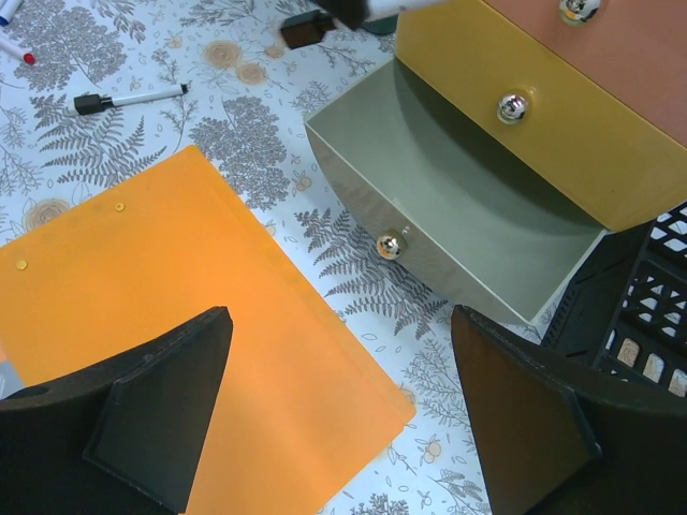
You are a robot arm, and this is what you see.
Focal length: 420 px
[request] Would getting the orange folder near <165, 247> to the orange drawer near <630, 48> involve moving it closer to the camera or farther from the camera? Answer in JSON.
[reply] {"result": "closer"}
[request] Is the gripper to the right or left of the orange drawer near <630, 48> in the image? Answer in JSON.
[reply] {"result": "left"}
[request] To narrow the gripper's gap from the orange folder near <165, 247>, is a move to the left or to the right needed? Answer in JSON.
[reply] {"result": "left"}
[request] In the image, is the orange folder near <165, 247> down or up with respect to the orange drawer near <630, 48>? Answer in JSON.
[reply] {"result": "down"}
